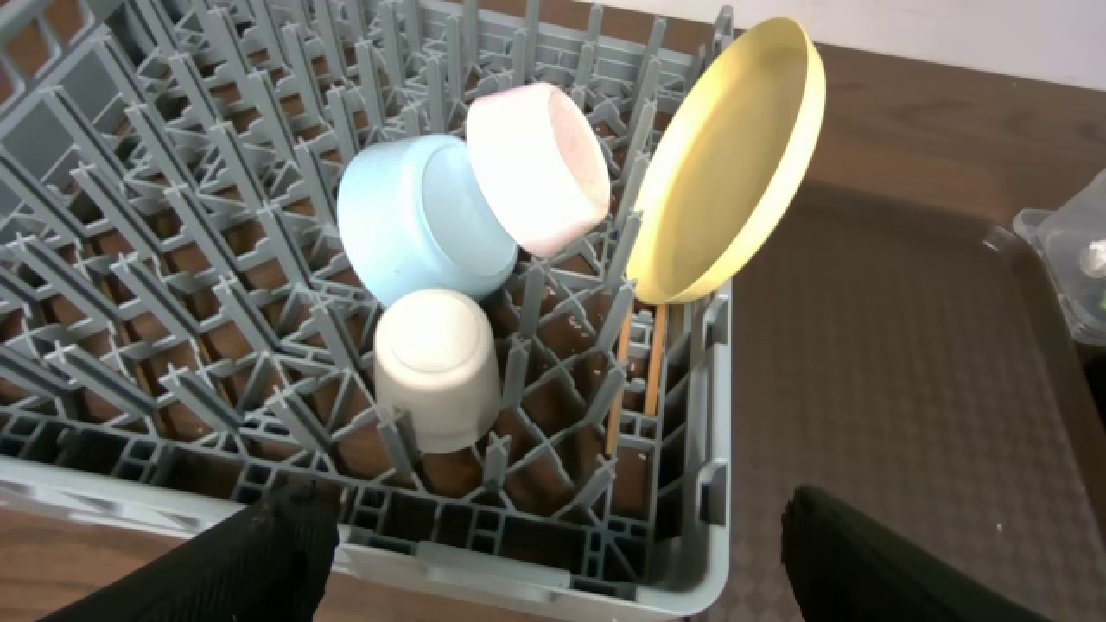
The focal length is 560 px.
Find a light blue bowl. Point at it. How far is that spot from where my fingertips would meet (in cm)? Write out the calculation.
Where the fingertips would meet: pixel (552, 510), depth ≈ 9.5 cm
Light blue bowl: pixel (424, 235), depth ≈ 30.2 cm
Ahead = object depth - fingertip depth = 30.2 - 9.5 = 20.7 cm
Right of the fingertips ≈ -7.1 cm
Down from the fingertips ≈ -7.4 cm
Total distance = √(ahead² + right² + down²) = √(20.7² + (-7.1)² + (-7.4)²) = 23.1 cm
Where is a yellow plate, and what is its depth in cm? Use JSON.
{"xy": [735, 149], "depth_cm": 36.9}
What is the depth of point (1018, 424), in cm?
41.2
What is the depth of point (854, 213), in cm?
50.2
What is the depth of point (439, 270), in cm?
31.0
